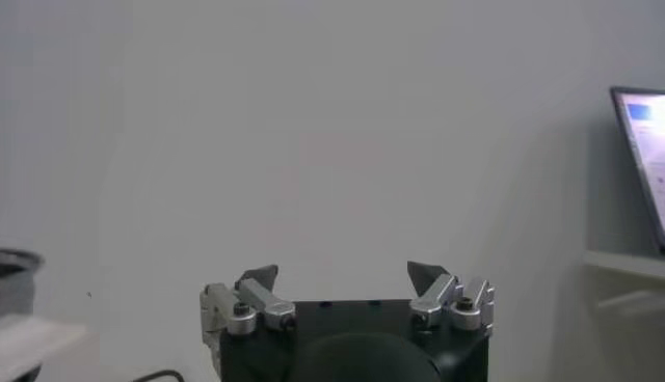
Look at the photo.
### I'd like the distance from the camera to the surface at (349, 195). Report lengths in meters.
0.541m.

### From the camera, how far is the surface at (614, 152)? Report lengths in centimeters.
60.7cm.

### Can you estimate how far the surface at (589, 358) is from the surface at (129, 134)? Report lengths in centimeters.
82.6cm.

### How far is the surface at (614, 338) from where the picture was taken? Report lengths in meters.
0.552m.

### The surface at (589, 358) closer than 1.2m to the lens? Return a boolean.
True

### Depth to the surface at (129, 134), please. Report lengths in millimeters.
504mm.

